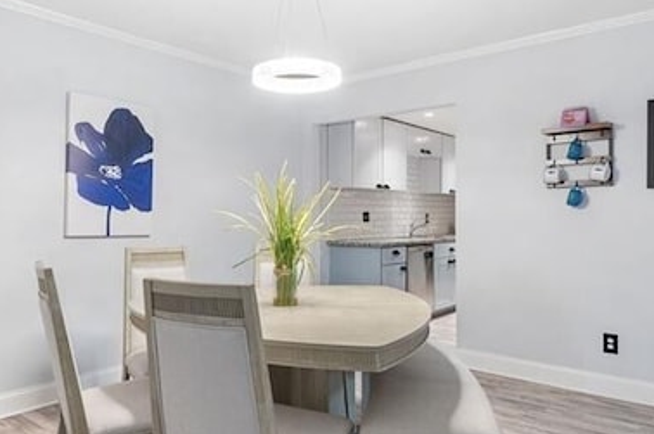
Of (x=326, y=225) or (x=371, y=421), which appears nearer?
(x=371, y=421)

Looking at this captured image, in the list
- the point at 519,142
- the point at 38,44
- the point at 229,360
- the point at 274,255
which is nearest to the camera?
the point at 229,360

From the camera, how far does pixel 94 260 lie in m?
3.39

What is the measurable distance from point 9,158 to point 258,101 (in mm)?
2118

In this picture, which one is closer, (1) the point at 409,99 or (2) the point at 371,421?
(2) the point at 371,421

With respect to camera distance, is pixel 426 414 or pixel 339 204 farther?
pixel 339 204

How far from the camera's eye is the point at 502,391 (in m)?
3.50

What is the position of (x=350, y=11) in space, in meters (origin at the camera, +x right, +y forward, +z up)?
(0.13, 3.17, 1.23)

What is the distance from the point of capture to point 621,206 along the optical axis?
340 cm

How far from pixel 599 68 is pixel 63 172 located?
3.46 m

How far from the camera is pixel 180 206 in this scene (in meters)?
3.93

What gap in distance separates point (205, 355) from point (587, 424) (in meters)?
2.47

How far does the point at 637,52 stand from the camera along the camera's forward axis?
335 centimetres

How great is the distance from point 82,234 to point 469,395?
252cm

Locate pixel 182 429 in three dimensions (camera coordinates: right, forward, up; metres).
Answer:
(-0.41, 1.49, -0.60)

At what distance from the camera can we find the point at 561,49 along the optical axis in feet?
11.8

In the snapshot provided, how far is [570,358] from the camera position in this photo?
3.58m

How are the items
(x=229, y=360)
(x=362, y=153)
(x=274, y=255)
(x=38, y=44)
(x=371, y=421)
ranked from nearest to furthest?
1. (x=229, y=360)
2. (x=371, y=421)
3. (x=274, y=255)
4. (x=38, y=44)
5. (x=362, y=153)

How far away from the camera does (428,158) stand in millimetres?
6689

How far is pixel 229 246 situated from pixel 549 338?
96.9 inches

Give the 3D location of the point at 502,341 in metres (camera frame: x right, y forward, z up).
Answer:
(1.25, 3.86, -0.89)

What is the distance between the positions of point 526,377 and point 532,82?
2.04m

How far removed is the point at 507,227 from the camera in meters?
3.84
